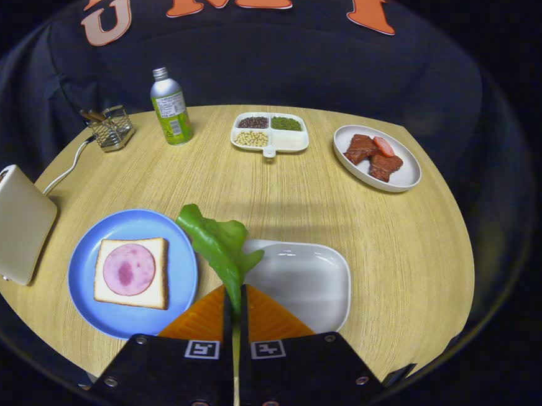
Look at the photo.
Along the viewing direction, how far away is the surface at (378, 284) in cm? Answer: 22.6 cm
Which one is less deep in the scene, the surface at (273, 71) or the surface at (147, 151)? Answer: the surface at (147, 151)
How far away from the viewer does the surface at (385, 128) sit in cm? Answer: 50.2 cm
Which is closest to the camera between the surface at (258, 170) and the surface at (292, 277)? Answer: the surface at (292, 277)
